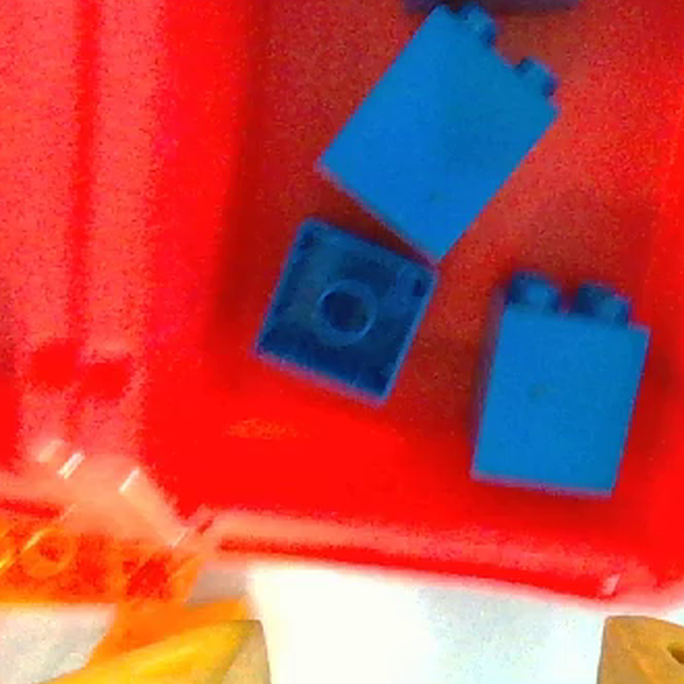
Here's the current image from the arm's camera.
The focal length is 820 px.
If pixels are streamed from the bottom row upward, does the blue lego located at (454, 117) arrive after the blue brick located at (564, 369)?
Yes.
If motion from the blue lego located at (454, 117)'s position to the blue brick located at (564, 369)'s position continued one more equal step, would it end up to the right or left of the blue brick located at (564, 369)?
Right.
After turning the printed photo 180 degrees, which side of the blue lego located at (454, 117) is the blue brick located at (564, 369) on, left or right?
Left.
